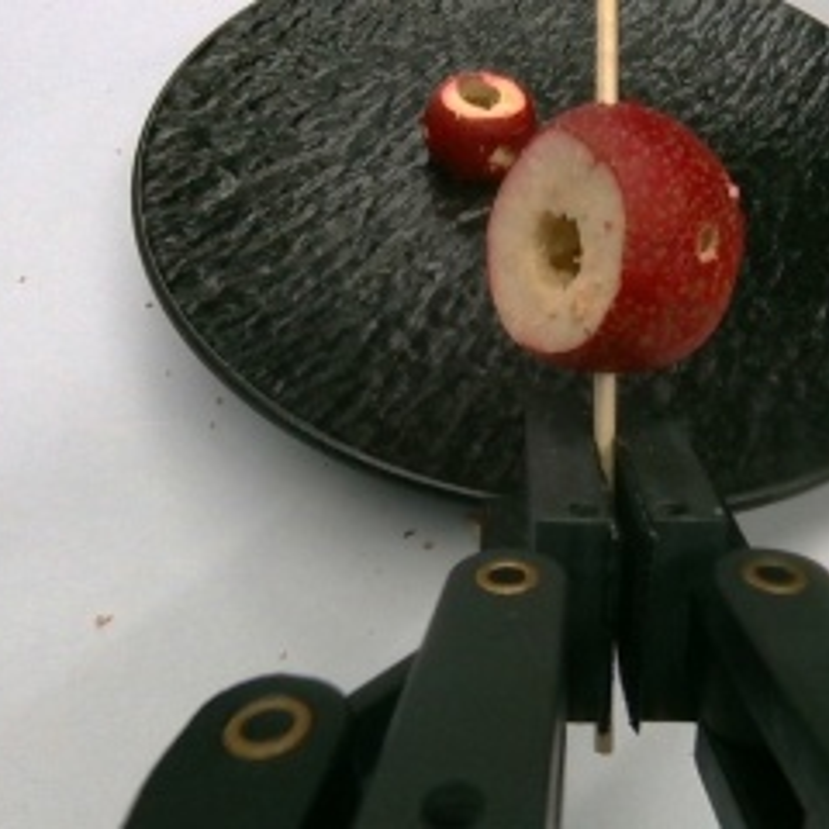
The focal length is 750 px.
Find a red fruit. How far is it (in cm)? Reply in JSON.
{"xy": [613, 219], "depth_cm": 7.4}
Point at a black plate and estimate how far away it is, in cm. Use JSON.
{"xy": [309, 236], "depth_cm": 17.5}
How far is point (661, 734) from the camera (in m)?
0.129
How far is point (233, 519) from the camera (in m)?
0.149
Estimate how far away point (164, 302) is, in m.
0.149
